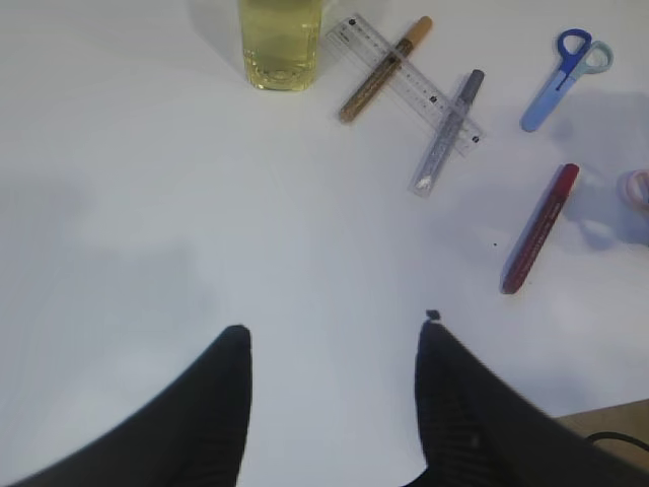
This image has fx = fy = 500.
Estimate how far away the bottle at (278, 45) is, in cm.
38.4
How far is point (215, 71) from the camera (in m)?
0.432
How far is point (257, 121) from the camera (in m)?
0.423
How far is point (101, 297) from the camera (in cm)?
37.4
